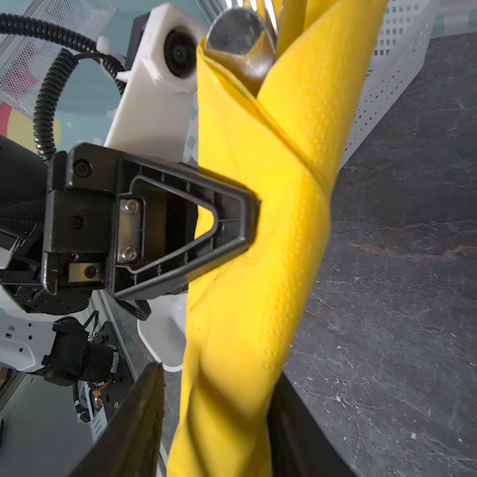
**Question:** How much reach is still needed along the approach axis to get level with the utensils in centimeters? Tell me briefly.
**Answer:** Approx. 3.9 cm.

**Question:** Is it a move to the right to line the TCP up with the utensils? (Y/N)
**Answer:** Y

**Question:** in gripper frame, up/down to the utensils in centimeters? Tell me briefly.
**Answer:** Offset is 10.0 cm up.

